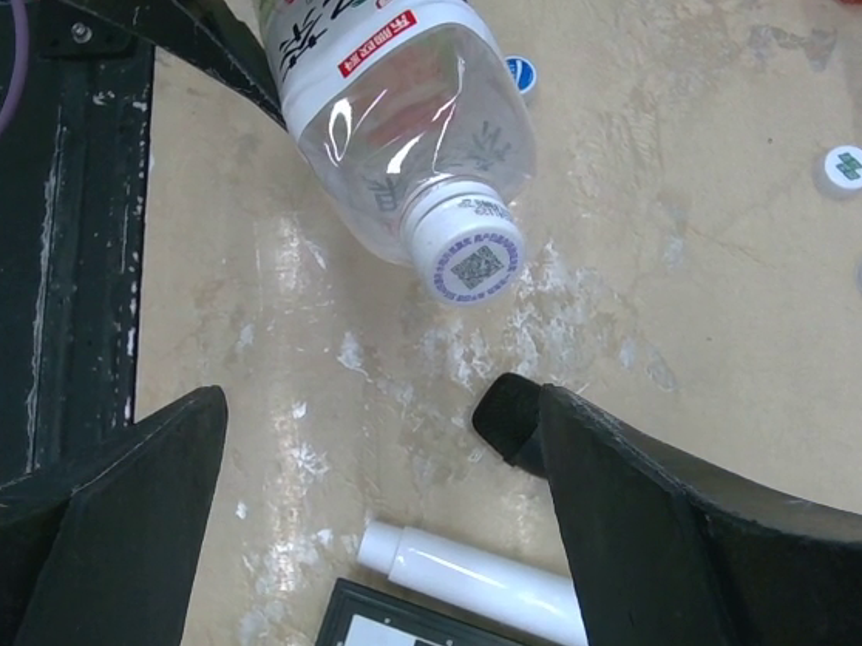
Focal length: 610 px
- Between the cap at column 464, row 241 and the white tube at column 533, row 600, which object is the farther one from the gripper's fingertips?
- The white tube
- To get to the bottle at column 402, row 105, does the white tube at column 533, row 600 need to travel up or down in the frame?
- Up
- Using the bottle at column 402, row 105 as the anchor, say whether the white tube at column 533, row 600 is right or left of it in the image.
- Right
